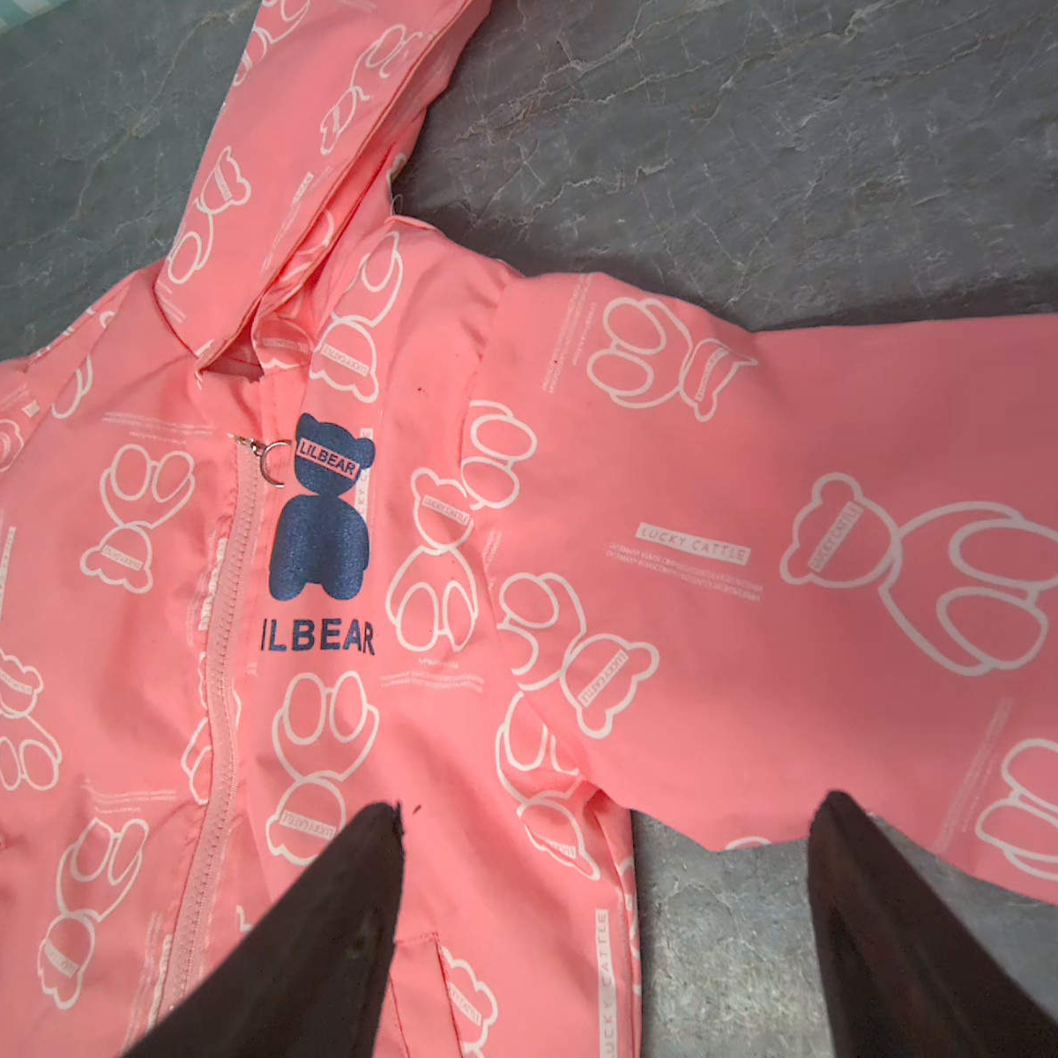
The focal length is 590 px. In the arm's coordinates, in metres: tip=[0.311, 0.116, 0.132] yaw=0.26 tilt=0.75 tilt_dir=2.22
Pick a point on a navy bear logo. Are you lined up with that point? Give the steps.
Navy bear logo: at (319, 553)
Going straight down, the gripper lands at: (702, 766)
Offset right in the picture ≈ -0.158 m
Offset up in the picture ≈ 0.069 m
Picture right, in the arm's axes = (cos(yaw), sin(yaw)) = (cos(0.26), sin(0.26)) = (0.966, 0.257)
Picture up, in the arm's axes = (-sin(yaw), cos(yaw)) = (-0.257, 0.966)
Move = offset right × picture right + offset up × picture up = -0.158 × (0.966, 0.257) + 0.069 × (-0.257, 0.966) = (-0.170, 0.026) m
New position = tip + move = (0.311, 0.116) + (-0.170, 0.026) = (0.141, 0.142) m
Length of the move = √((-0.170)² + 0.026²) = 0.172 m
Lined up (within 0.02 m)? 0.172 ≥ 0.02, so no
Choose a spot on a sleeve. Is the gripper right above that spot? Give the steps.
Sleeve: at (1018, 589)
Going straight down, the gripper lands at: (702, 766)
Offset right in the picture ≈ 0.085 m
Offset up in the picture ≈ 0.047 m
Picture right, in the arm's axes = (cos(yaw), sin(yaw)) = (cos(0.26), sin(0.26)) = (0.966, 0.257)
Picture up, in the arm's axes = (-sin(yaw), cos(yaw)) = (-0.257, 0.966)
Move = offset right × picture right + offset up × picture up = 0.085 × (0.966, 0.257) + 0.047 × (-0.257, 0.966) = (0.070, 0.067) m
New position = tip + move = (0.311, 0.116) + (0.070, 0.067) = (0.381, 0.183) m
Length of the move = √(0.070² + 0.067²) = 0.097 m
Lined up (within 0.02 m)? 0.097 ≥ 0.02, so no
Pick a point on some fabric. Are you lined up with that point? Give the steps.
Fabric: at (666, 563)
Going straight down, the gripper lands at: (702, 766)
Offset right in the picture ≈ -0.013 m
Offset up in the picture ≈ 0.060 m
Picture right, in the arm's axes = (cos(yaw), sin(yaw)) = (cos(0.26), sin(0.26)) = (0.966, 0.257)
Picture up, in the arm's axes = (-sin(yaw), cos(yaw)) = (-0.257, 0.966)
Move = offset right × picture right + offset up × picture up = -0.013 × (0.966, 0.257) + 0.060 × (-0.257, 0.966) = (-0.028, 0.055) m
New position = tip + move = (0.311, 0.116) + (-0.028, 0.055) = (0.283, 0.171) m
Length of the move = √((-0.028)² + 0.055²) = 0.062 m
Lined up (within 0.02 m)? 0.062 ≥ 0.02, so no
